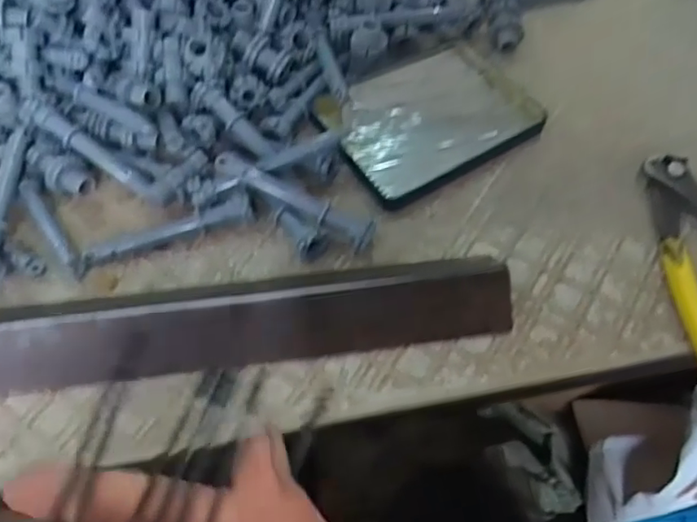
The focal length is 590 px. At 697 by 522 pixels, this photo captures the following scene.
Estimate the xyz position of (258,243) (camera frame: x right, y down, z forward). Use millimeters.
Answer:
(-52, -10, 341)

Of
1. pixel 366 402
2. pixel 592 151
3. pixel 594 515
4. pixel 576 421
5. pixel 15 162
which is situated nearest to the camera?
pixel 366 402

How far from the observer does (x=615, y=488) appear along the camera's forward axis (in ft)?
2.259

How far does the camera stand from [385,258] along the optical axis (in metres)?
0.339

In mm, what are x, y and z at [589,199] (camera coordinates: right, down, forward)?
(148, -38, 362)

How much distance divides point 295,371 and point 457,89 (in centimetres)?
22.6

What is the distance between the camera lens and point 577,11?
445mm

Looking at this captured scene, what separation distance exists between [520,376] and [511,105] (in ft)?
0.616

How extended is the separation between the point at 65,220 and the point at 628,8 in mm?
427

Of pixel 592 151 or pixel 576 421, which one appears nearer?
pixel 592 151

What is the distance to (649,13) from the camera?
45.1 cm

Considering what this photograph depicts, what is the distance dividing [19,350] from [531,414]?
0.699 meters

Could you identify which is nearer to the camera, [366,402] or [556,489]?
[366,402]

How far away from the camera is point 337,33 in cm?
39.9

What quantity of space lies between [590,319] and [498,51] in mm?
204

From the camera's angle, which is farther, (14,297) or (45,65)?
(45,65)

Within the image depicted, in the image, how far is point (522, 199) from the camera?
360mm

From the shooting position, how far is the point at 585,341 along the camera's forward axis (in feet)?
1.024

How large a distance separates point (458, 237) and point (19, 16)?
11.60 inches

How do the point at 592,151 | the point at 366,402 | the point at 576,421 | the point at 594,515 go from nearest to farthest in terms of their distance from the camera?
1. the point at 366,402
2. the point at 592,151
3. the point at 594,515
4. the point at 576,421

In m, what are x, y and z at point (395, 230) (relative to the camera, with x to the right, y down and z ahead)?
(0.028, -0.018, 0.348)

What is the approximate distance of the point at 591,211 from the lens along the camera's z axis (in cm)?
35.7

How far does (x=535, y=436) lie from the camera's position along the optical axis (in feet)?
2.791
